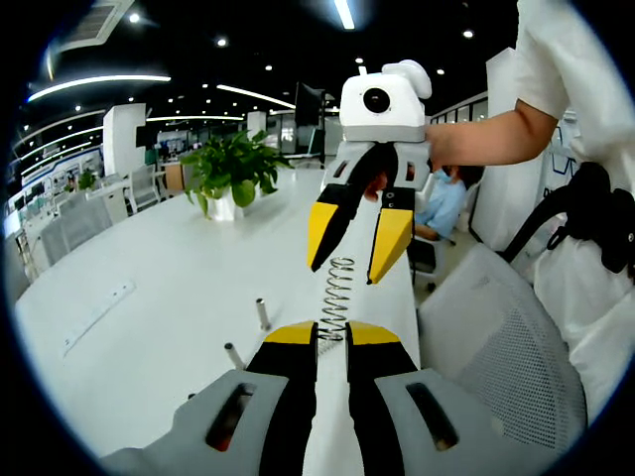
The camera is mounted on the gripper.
1. Find the depth of point 403,242. Round it.
Approximately 12 centimeters
2. How far away from the viewer does point 252,100 sit? Round it.
Approximately 512 centimeters
3. Which sits closer to the camera, point 243,315 or point 448,118, in this frame?
Point 243,315
4. Check: point 308,167 nearer than 100 centimeters to camera?
Nope
